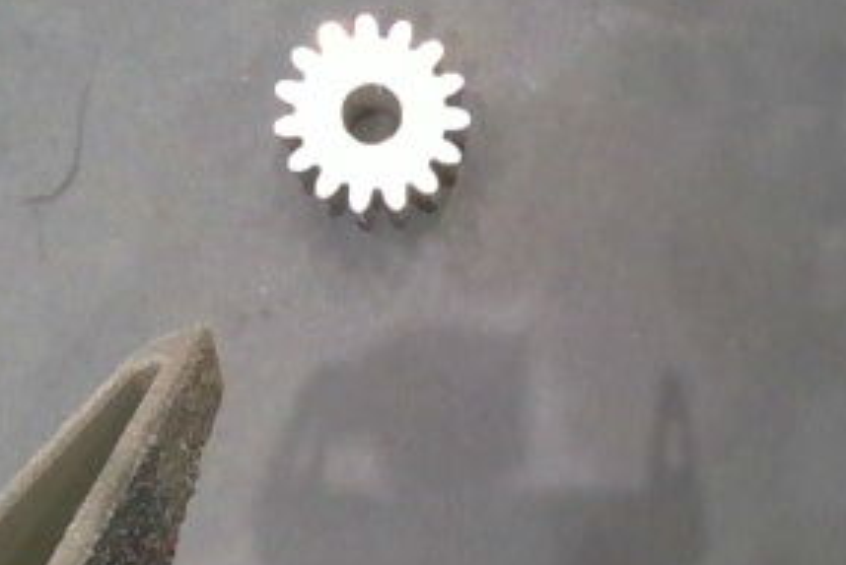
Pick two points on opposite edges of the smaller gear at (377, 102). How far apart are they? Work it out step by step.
Actual size ≈ 4.5 cm
Edge pixels: (330, 199), (409, 40)
Size in pixels = √((409 − 330)² + (199 − 40)²) = 178 px
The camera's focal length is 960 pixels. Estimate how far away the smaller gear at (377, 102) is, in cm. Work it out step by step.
Distance from the camera = focal length × actual size ÷ size in pixels = 960 × 4.5 ÷ 178 = 24.3 cm
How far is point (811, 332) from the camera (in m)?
0.286
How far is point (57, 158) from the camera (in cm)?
26.9
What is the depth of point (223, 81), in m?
0.270
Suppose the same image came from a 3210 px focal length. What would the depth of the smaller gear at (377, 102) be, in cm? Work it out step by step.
Distance from the camera = focal length × actual size ÷ size in pixels = 3210 × 4.5 ÷ 178 = 81.2 cm
